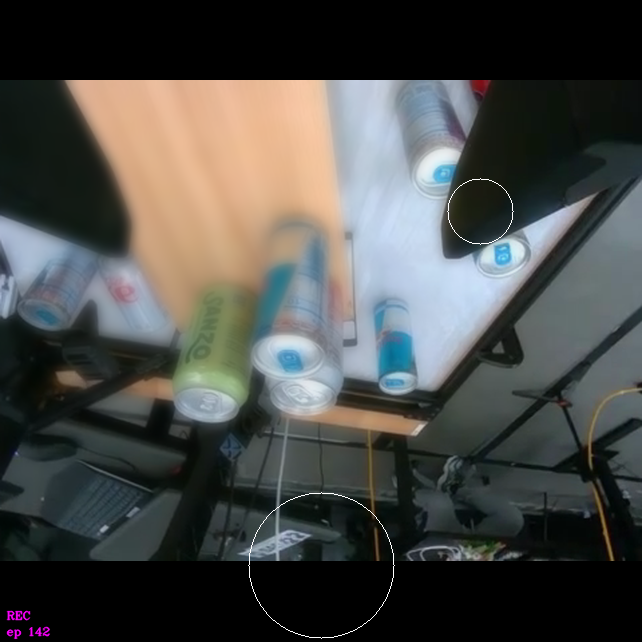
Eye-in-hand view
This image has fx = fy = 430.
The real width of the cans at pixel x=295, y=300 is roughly 2 inches.
